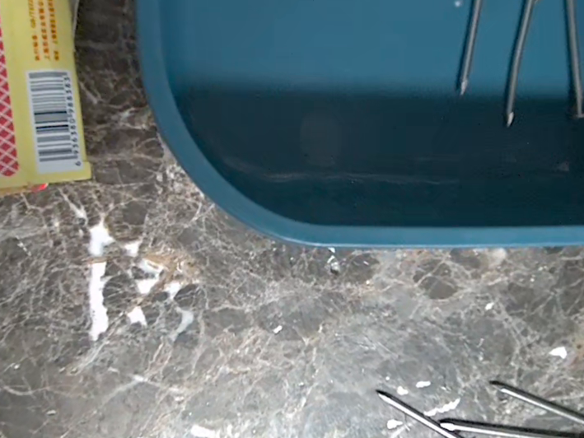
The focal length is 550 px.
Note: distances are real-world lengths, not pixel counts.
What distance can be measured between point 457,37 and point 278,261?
10.7 centimetres

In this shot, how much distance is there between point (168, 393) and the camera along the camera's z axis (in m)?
0.201

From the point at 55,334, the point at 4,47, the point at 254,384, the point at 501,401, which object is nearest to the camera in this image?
the point at 4,47

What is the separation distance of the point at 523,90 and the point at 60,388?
0.678 ft

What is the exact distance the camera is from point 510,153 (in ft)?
0.752

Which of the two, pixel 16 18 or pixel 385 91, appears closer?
pixel 16 18

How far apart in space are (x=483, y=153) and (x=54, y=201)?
163 millimetres

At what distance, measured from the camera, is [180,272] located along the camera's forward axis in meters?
0.200

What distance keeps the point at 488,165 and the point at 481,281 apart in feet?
0.147

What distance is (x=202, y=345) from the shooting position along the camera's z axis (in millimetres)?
203

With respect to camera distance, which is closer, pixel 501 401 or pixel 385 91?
pixel 385 91

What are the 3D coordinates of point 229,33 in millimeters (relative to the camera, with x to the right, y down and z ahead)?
(-23, -61, 197)

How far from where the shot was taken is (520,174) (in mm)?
230

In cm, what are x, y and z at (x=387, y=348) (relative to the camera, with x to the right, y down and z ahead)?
(3.7, 4.9, 22.4)

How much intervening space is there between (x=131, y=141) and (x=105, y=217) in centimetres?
2.7

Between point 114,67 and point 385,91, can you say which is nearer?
point 114,67

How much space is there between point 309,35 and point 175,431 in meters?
0.145

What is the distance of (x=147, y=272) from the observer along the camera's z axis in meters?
0.197

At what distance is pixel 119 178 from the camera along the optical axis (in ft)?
0.631

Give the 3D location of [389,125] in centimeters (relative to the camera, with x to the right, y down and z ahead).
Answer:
(3.6, -3.3, 21.5)

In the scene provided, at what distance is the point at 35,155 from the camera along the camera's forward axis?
166mm

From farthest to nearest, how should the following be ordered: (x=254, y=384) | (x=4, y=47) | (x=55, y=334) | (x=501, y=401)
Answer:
(x=501, y=401) → (x=254, y=384) → (x=55, y=334) → (x=4, y=47)

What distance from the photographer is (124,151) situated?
19.2 cm
